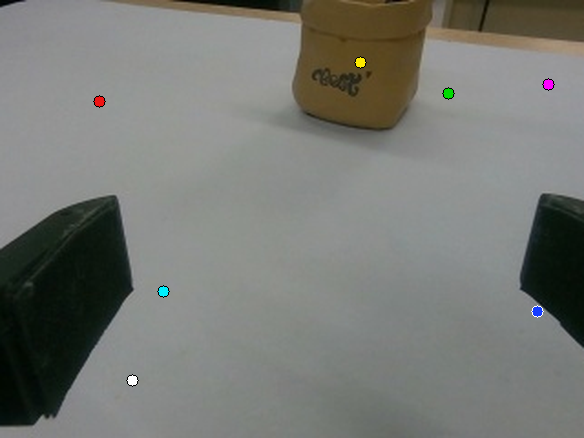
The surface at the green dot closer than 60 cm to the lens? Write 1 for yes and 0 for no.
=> 1
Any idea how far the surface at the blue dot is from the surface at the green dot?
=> About 19.1 cm, straight-line.
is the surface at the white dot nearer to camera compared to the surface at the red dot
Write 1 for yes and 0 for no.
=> 1
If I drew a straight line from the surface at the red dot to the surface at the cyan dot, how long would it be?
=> Around 21.6 cm.
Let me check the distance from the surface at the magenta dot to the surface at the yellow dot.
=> Around 16.3 cm.
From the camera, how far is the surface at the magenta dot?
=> Somewhere near 29.0 cm.
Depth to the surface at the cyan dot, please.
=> 17.1 cm.
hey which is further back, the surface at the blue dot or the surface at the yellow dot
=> The surface at the yellow dot is more distant.
